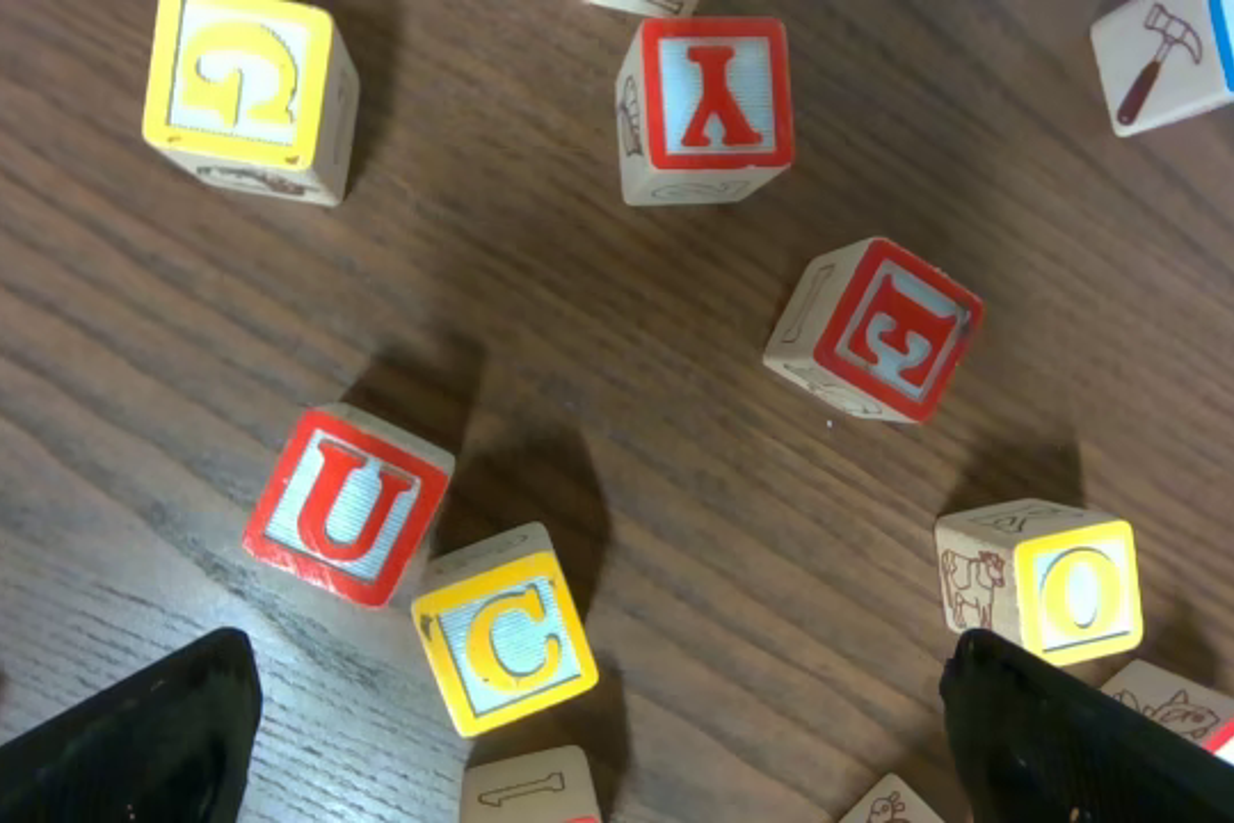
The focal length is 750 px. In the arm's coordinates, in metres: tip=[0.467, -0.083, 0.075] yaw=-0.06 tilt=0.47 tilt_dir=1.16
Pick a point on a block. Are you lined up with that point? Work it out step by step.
Block: pixel (494, 616)
Spot straight below the gripper: (545, 579)
Error right in the picture ≈ -0.010 m
Error up in the picture ≈ -0.007 m
Picture right, in the arm's axes = (cos(yaw), sin(yaw)) = (cos(-0.06), sin(-0.06)) = (0.998, -0.060)
Picture up, in the arm's axes = (-sin(yaw), cos(yaw)) = (0.060, 0.998)
Move = error right · picture right + error up · picture up = -0.010 · (0.998, -0.060) + (-0.007) · (0.060, 0.998) = (-0.010, -0.006) m
Goal = tip + move = (0.467, -0.083) + (-0.010, -0.006) = (0.457, -0.089) m
Length of the move = √((-0.010)² + (-0.006)²) = 0.012 m
Lined up (within 0.02 m)? 0.012 < 0.02, so yes
